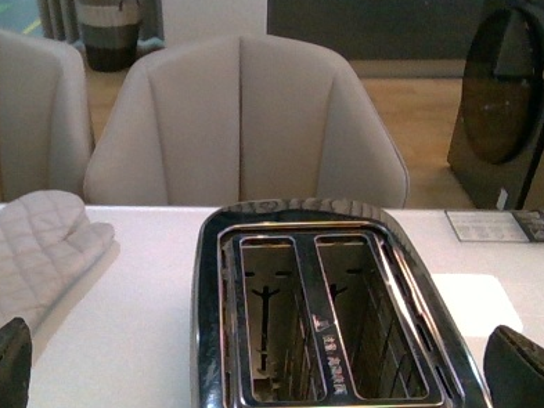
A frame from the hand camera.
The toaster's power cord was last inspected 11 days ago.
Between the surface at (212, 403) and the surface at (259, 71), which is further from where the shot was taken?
The surface at (259, 71).
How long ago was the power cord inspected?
11 days ago
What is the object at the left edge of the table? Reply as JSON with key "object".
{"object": "oven mitt"}
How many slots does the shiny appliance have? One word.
Two
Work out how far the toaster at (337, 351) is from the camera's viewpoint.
~30.5 centimeters.
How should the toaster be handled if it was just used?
Let it cool before touching the metal.
